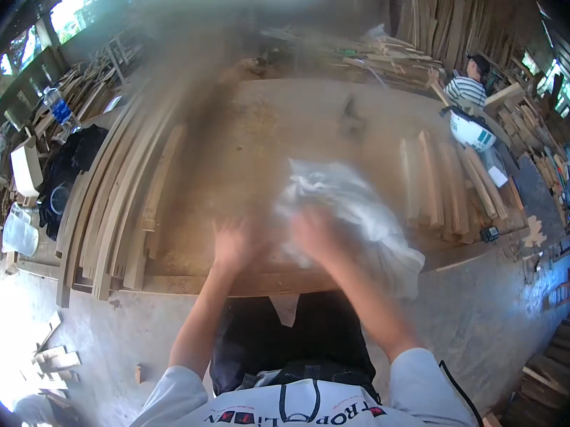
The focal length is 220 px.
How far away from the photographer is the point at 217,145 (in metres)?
0.598

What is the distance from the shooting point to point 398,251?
424 millimetres

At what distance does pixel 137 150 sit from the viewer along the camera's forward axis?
0.502m

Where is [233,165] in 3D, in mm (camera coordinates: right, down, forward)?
(-137, -130, 570)

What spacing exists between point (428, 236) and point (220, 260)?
1.720 ft

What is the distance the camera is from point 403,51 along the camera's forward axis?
173.3cm

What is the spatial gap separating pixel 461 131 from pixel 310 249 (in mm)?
749

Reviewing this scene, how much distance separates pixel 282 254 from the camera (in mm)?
479

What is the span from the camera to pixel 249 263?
0.458 m

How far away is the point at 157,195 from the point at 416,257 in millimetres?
605

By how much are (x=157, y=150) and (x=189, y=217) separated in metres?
0.207

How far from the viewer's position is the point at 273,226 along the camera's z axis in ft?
1.583

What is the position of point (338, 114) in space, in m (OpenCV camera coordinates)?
(0.177, -0.332, 0.666)

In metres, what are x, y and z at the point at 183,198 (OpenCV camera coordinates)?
(-0.263, -0.041, 0.527)

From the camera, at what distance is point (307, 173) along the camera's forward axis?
538mm

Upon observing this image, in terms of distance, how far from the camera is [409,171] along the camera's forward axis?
555 millimetres
